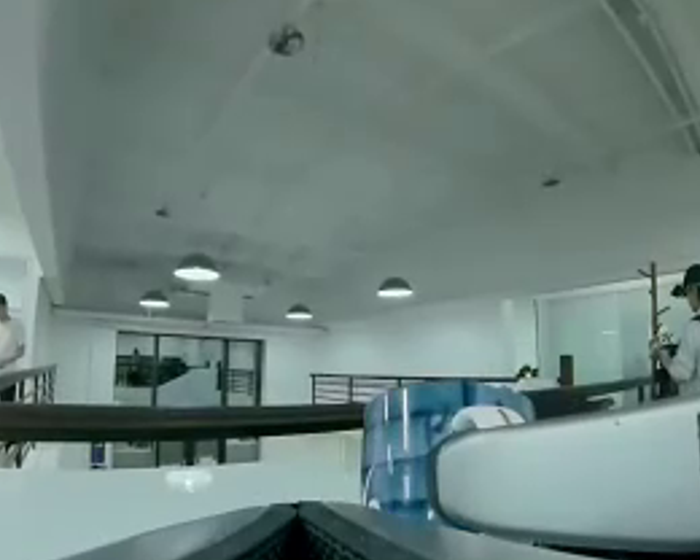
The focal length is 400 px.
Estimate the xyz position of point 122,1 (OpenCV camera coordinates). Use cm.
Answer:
(-141.1, -188.4, 212.9)

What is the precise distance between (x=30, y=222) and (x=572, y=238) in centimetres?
580.8

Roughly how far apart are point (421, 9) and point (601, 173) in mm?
3394

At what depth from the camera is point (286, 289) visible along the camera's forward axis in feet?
22.12

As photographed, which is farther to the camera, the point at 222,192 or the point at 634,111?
the point at 222,192

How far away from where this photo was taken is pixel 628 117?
142.30 inches

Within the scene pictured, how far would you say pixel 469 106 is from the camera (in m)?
3.55

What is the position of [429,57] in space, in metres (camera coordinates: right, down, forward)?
(0.652, -1.725, 3.002)

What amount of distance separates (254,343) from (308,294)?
1.25 meters

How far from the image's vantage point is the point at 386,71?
10.278 feet

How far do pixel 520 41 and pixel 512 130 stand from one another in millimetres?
1162

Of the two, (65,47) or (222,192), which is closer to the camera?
(65,47)

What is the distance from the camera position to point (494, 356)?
19.464 feet

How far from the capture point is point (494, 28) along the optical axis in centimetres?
271.5

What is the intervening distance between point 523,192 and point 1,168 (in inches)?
246.05

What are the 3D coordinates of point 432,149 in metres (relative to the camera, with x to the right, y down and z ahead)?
(0.873, -1.364, 4.204)

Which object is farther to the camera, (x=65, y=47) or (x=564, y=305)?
(x=564, y=305)

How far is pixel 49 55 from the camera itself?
1.17 m

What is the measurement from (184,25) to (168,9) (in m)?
0.17

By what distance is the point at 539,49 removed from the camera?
2897mm

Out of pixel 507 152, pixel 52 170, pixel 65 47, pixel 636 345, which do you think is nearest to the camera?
pixel 65 47

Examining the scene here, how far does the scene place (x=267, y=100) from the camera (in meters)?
3.34

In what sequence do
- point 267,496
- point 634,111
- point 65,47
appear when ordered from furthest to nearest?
1. point 634,111
2. point 65,47
3. point 267,496
